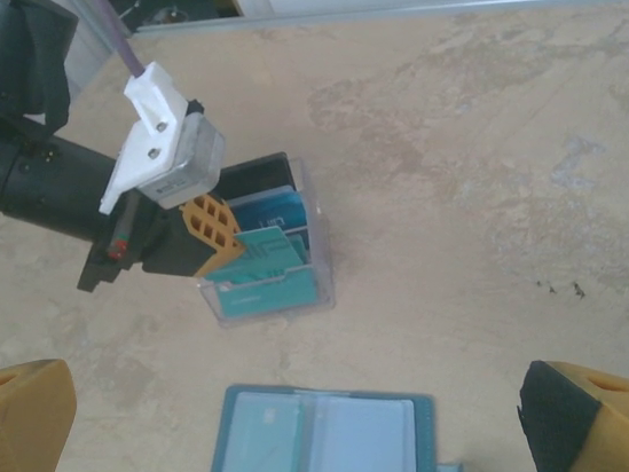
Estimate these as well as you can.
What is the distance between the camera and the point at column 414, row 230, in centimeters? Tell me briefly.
39.3cm from the camera.
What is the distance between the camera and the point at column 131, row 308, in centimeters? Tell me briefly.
44.8cm from the camera.
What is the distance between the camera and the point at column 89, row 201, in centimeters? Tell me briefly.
26.1cm from the camera.
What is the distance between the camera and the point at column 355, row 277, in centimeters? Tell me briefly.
38.7cm from the camera.
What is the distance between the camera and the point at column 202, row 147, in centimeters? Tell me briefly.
23.4cm from the camera.
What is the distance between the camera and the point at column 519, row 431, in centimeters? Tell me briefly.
29.3cm from the camera.
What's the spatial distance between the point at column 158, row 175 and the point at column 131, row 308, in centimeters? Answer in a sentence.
It comes to 26.5cm.
